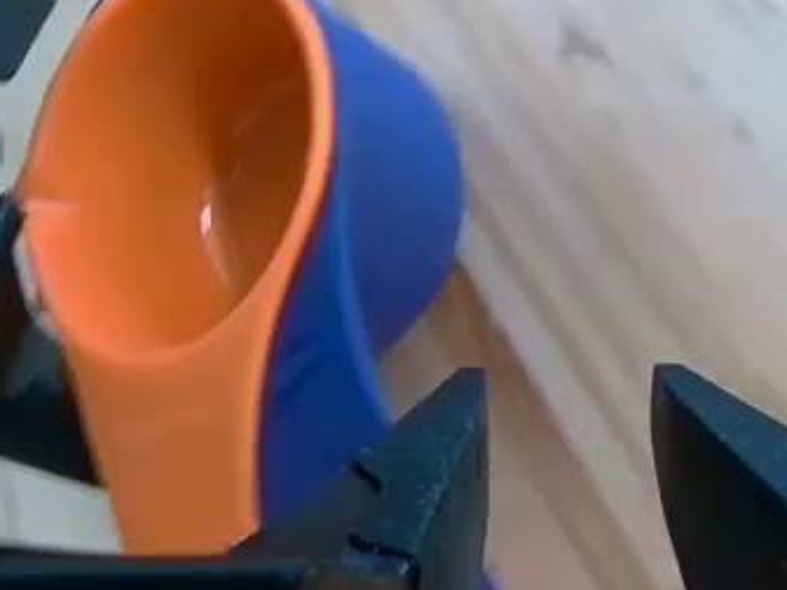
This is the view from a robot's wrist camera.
Prompt: What 3D move, in the hand's own frame, puts the fingertips on the dark blue cup at (387, 197)?
Response: 3.2 centimeters left, 1.9 centimeters up and 3.7 centimeters forward.

